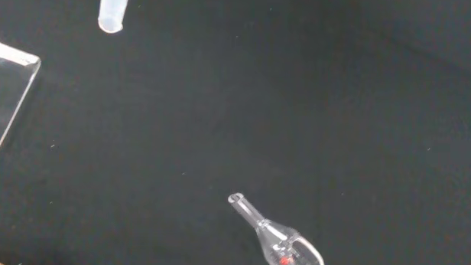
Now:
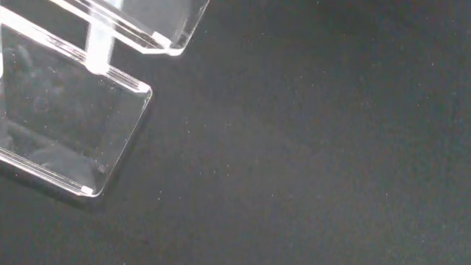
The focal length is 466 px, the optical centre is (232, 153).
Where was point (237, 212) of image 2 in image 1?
[129, 153]
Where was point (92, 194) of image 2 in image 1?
out of view
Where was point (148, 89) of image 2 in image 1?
[37, 60]
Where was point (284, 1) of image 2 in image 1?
out of view
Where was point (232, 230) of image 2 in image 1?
[126, 168]
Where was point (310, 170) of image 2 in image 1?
[195, 115]
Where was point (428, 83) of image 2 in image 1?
[299, 39]
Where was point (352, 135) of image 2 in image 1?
[232, 85]
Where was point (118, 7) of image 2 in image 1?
out of view
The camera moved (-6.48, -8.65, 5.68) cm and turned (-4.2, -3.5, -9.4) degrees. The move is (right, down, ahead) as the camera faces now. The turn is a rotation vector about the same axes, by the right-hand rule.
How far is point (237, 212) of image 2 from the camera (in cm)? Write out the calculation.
In image 1: (129, 153)
Lens distortion: small
With the camera's turn undone = (129, 153) rotated by (4.2, 3.5, 9.4) degrees = (162, 105)
Parallax in y = 105 − 212 = -107 px
Pixels from centre = 105 − 153 = -48 px
Depth = (focal length × move down − pixels from centre × move ahead) / parallax = (466 × (-8.65) − (-48) × 5.68) / (-107) = (-4030.9 − (-272.64)) / (-107) = -3758.26 / (-107) = 35.1 cm
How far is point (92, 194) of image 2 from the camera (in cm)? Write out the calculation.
In image 1: out of view, so can't triangulate
Estimated depth ≈ 31.4 cm
